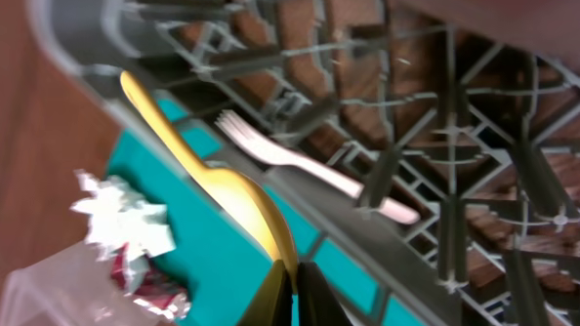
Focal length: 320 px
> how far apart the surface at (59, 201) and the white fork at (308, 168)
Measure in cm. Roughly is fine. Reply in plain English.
That's roughly 46 cm.
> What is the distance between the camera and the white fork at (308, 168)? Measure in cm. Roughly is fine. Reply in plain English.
Maybe 21 cm.
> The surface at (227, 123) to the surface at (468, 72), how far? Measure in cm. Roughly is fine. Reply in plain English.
Roughly 14 cm.
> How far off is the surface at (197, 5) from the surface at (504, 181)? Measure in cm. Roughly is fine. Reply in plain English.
It comes to 23 cm.
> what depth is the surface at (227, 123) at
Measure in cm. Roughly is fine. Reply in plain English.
20 cm.
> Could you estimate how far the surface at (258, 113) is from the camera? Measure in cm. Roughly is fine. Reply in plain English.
It's roughly 24 cm from the lens.
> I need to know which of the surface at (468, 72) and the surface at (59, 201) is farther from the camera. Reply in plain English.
The surface at (59, 201).
